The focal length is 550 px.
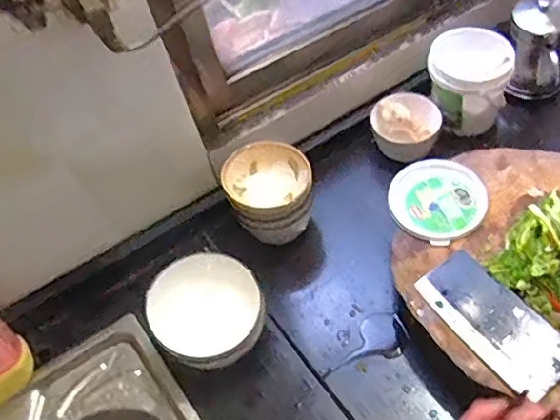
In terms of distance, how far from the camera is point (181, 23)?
2.119 feet

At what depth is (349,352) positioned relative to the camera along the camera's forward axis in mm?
672

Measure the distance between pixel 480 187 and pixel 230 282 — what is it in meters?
0.338

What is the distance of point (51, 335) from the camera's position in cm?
73.3

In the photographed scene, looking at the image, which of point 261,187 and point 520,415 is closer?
point 520,415

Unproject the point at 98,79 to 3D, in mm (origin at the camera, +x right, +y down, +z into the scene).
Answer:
(-191, -142, 650)

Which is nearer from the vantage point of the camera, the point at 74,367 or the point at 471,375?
the point at 471,375

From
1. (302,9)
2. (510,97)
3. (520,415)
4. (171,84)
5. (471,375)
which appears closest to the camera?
(520,415)

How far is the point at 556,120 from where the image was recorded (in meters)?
0.834

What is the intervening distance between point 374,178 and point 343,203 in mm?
63

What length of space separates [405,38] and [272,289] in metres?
0.431

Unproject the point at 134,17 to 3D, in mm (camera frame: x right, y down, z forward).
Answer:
(-141, -194, 596)

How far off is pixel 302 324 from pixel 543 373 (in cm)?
30.2

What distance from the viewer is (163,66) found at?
25.82 inches

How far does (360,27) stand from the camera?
0.806 meters

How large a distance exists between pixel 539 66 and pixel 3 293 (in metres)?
0.789

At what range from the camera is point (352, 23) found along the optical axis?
80.2 centimetres

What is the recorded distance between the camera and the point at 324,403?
2.084ft

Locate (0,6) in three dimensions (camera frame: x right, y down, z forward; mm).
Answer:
(-221, -165, 500)

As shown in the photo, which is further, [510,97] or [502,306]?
[510,97]

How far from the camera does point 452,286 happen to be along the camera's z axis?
2.013 feet

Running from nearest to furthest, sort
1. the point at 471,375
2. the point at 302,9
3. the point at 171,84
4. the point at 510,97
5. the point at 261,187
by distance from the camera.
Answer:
1. the point at 471,375
2. the point at 171,84
3. the point at 261,187
4. the point at 510,97
5. the point at 302,9

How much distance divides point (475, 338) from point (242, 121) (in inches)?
16.45
